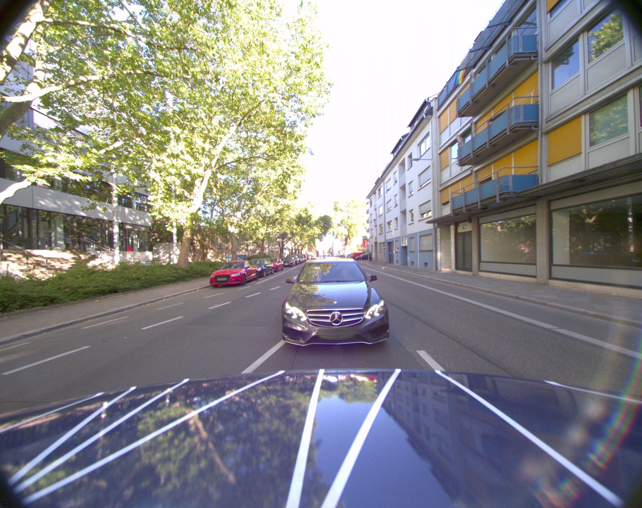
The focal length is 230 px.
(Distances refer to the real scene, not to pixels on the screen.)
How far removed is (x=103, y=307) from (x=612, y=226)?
24768 mm

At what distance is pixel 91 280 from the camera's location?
9388 millimetres

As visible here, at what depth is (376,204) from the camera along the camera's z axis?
38.5 m

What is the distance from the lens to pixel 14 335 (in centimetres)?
530

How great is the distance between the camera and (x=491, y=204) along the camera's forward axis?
9913 mm

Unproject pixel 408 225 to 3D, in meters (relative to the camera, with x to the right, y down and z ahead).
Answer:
(8.95, -3.16, 23.40)

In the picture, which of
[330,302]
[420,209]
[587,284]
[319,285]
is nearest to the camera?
[330,302]

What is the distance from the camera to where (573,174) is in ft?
26.0

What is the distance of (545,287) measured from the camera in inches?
351

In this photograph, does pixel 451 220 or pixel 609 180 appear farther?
pixel 451 220

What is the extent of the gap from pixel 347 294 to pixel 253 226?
1123 inches

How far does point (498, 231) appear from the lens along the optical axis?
12739 mm

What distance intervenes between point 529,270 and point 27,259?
78.0 feet

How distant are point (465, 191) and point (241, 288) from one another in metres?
12.8

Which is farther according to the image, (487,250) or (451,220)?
(451,220)

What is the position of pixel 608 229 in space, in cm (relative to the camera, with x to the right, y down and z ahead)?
(1610, -151, 1269)

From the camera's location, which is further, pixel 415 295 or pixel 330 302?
pixel 415 295

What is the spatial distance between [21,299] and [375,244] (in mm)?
38314

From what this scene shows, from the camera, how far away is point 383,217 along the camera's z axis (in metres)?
33.3

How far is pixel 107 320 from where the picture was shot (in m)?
6.80

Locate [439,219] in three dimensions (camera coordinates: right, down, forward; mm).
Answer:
(7918, -2493, 15181)

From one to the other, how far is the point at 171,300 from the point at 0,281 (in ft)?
15.4

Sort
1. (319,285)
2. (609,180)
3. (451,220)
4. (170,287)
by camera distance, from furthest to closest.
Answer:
(451,220)
(170,287)
(609,180)
(319,285)
